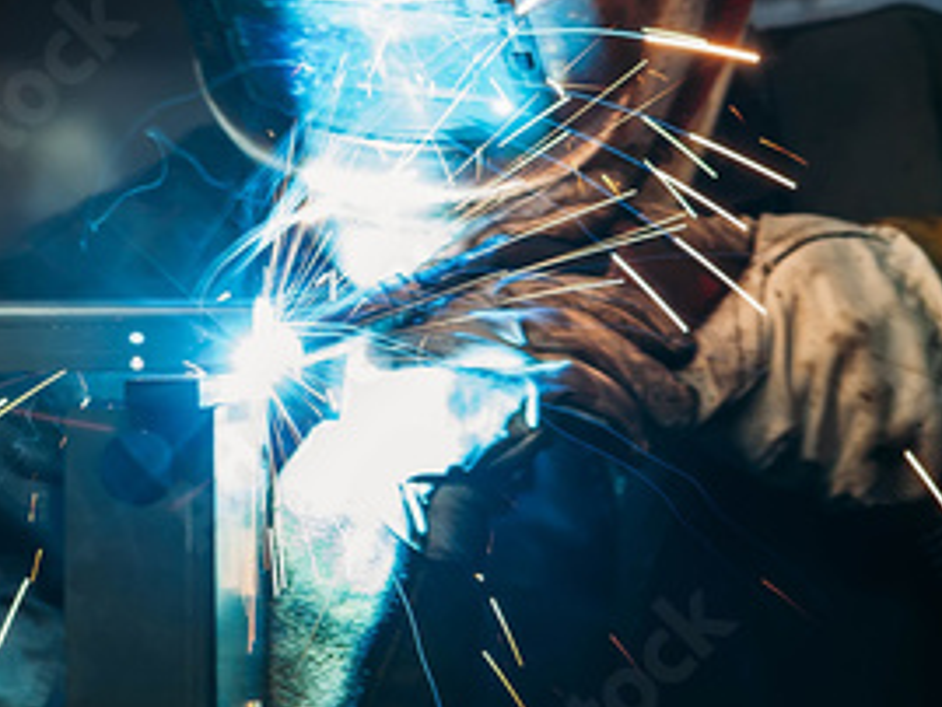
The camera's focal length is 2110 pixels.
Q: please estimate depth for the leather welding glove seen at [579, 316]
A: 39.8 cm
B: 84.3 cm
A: B
